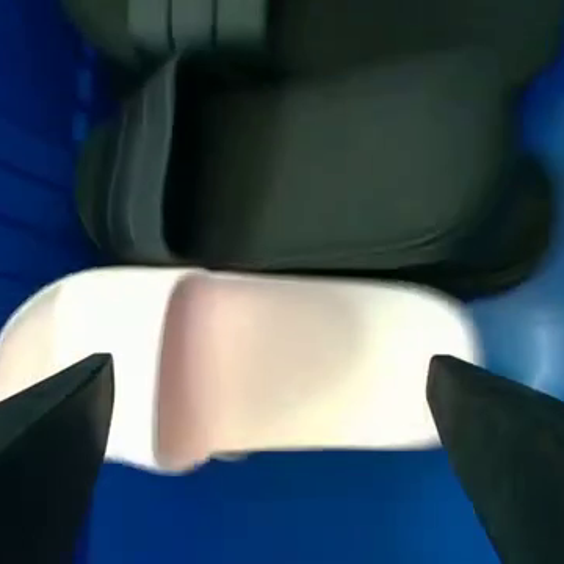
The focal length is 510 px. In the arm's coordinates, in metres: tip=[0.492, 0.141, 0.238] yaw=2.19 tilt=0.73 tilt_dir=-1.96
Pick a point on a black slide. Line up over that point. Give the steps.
Black slide: at (317, 173)
Going straight down, the gripper lands at: (388, 397)
Offset right in the image ≈ -0.019 m
Offset up in the image ≈ 0.107 m
Image right, in the arm's axes = (cos(yaw), sin(yaw)) = (cos(2.19), sin(2.19)) = (-0.580, 0.814)
Image up, in the arm's axes = (-sin(yaw), cos(yaw)) = (-0.814, -0.580)
Move = offset right · image right + offset up · image up = -0.019 · (-0.580, 0.814) + 0.107 · (-0.814, -0.580) = (-0.076, -0.078) m
Target = tip + move = (0.492, 0.141) + (-0.076, -0.078) = (0.416, 0.063) m
Length of the move = √((-0.076)² + (-0.078)²) = 0.109 m
Lined up already (within 0.02 m)? 0.109 ≥ 0.02, so no
